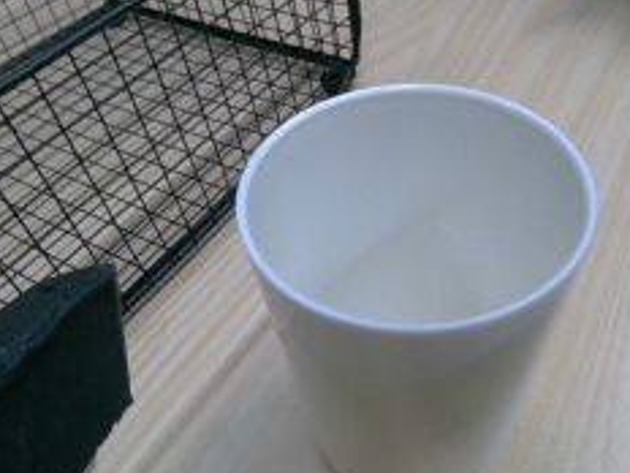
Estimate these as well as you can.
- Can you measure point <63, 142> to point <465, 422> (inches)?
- Roughly 10.6 in
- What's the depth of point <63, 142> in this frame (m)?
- Roughly 0.321 m
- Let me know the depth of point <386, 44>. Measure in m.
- Roughly 0.353 m
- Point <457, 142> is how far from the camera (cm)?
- Roughly 15.2 cm
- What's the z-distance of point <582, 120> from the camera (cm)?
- Roughly 28.4 cm
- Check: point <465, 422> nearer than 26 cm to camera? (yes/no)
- Yes
